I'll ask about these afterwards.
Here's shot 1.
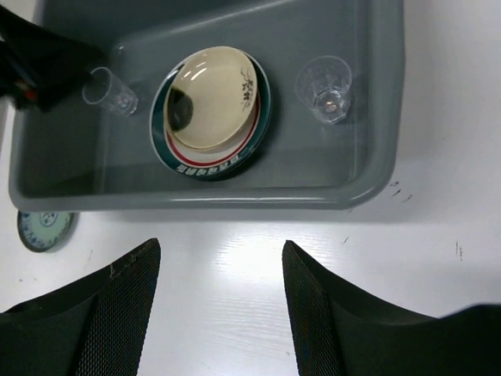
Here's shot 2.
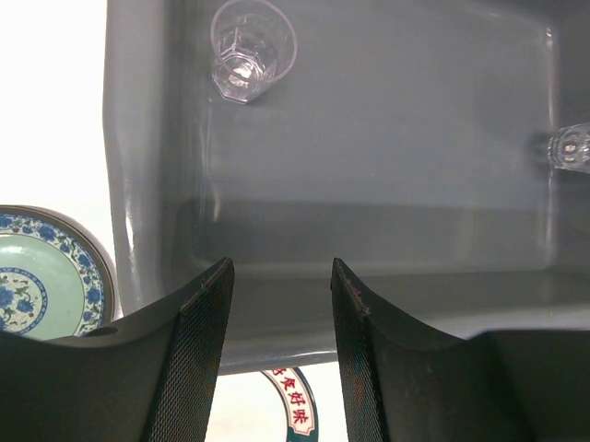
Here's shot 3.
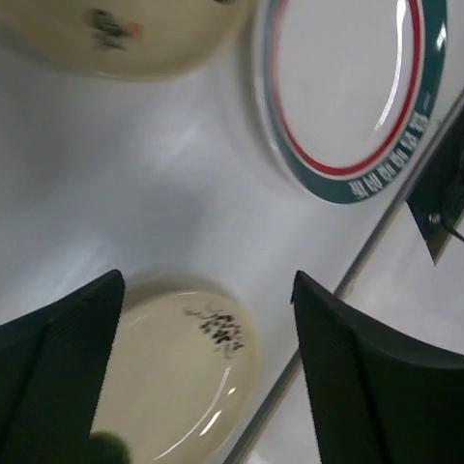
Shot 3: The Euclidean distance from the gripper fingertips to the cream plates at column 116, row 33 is one hundred twenty-two millimetres.
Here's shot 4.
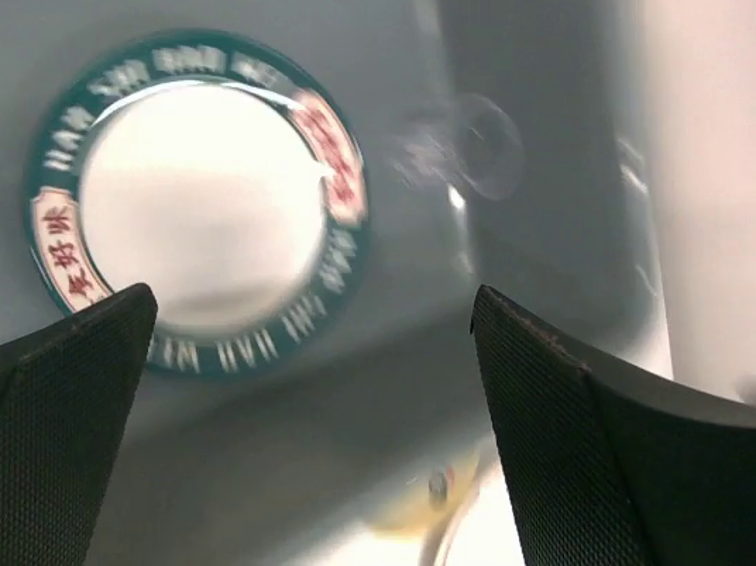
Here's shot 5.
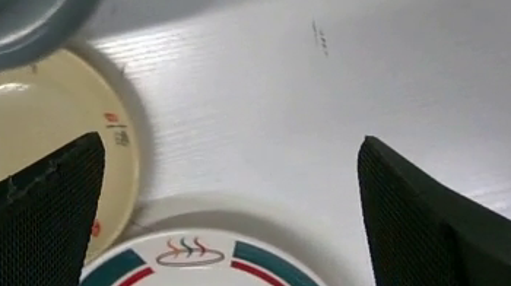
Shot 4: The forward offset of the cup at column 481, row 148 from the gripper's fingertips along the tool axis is two hundred forty-nine millimetres.
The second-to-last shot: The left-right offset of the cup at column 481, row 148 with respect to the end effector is one hundred twenty-one millimetres to the right.
